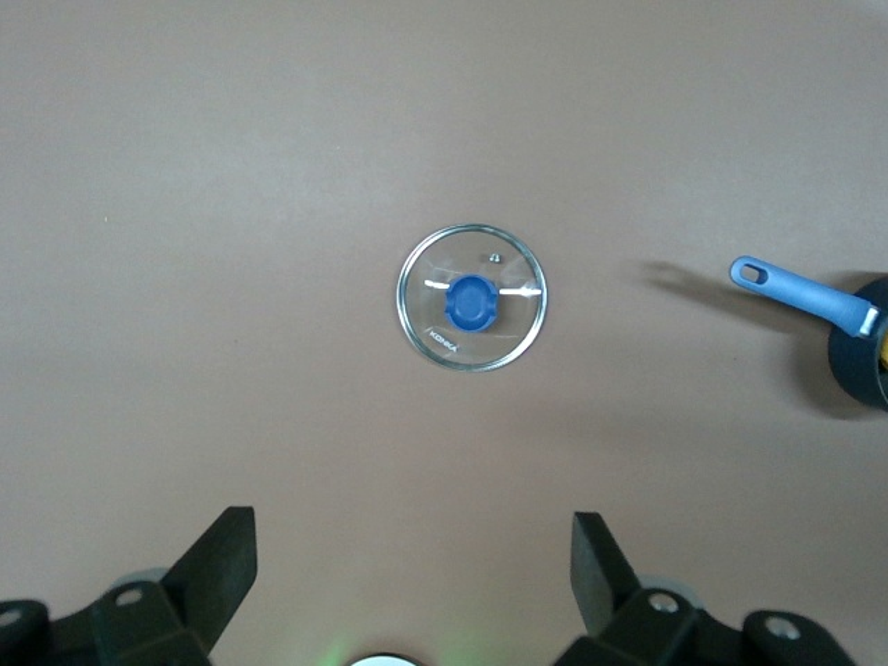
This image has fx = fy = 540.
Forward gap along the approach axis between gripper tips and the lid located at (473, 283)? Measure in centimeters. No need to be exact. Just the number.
42
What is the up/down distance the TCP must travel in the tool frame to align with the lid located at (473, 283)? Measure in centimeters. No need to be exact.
8 up
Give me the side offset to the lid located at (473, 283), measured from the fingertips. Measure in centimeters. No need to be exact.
4 to the right
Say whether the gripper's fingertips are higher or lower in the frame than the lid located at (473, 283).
lower
